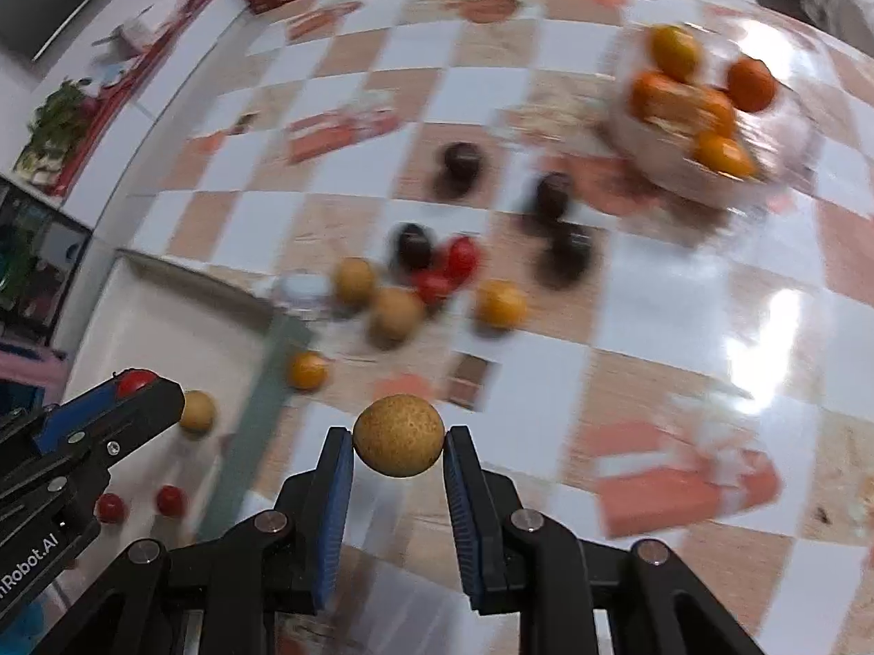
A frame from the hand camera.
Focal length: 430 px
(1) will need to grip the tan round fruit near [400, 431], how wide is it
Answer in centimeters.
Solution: Something like 2.6 cm.
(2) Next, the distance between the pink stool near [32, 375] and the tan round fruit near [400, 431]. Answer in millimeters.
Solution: Roughly 1524 mm in a straight line.
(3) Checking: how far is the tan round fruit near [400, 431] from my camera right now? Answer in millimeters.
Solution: Somewhere near 114 mm.
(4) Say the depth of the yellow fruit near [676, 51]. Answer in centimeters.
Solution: 15.5 cm, roughly.
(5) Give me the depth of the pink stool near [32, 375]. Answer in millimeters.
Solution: That's 1026 mm.
